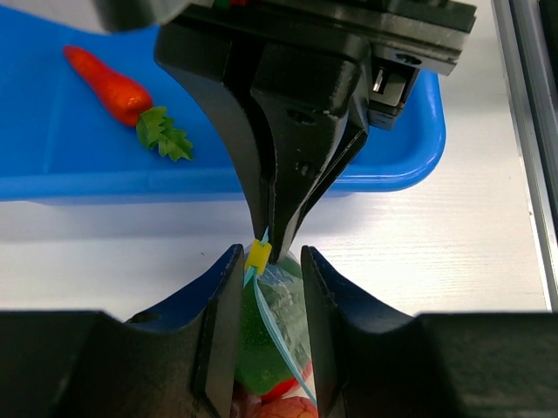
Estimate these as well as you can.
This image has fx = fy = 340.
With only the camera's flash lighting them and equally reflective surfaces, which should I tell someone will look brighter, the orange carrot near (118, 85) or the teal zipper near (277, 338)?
the teal zipper
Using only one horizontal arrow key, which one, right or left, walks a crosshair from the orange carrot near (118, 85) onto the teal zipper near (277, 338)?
right
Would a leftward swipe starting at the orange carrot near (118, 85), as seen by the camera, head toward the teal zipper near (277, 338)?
no
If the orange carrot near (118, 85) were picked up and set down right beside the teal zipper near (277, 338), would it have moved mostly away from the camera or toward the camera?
toward the camera
